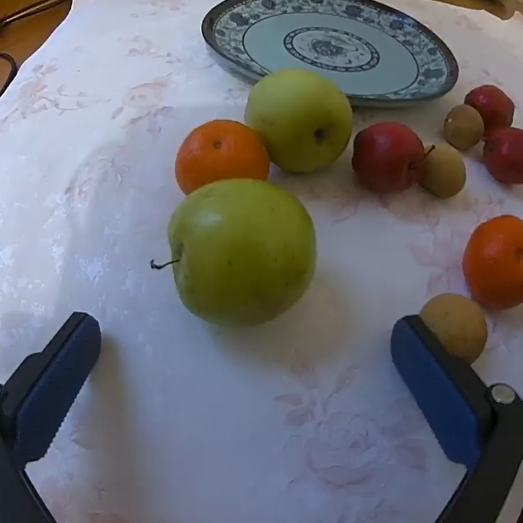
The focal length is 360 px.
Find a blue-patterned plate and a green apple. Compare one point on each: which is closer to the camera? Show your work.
Blue-patterned plate: at (384, 58), depth ≈ 21.3 cm
Green apple: at (298, 113), depth ≈ 13.2 cm
Comparison: 13.2 < 21.3
Answer: green apple
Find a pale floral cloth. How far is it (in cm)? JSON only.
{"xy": [279, 445], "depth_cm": 9.0}
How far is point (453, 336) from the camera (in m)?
0.09
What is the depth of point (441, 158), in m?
0.14
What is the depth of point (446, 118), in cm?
16.6
